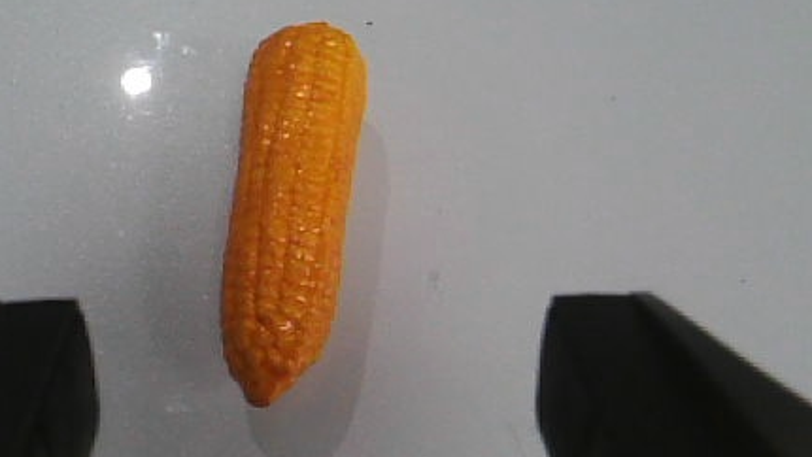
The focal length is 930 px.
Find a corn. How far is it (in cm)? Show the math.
Position in the image: (306, 84)
Edges: (268, 403), (313, 24)
Size in pixels = sqrt((313 - 268)^2 + (403 - 24)^2) = 382 px
Physical size: about 13.2 cm
Depth = focal length * physical size / size in pixels = 930 * 13.2 / 382 = 32.1 cm
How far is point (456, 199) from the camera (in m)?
0.348
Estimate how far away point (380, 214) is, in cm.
34.6
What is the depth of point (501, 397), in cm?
31.3
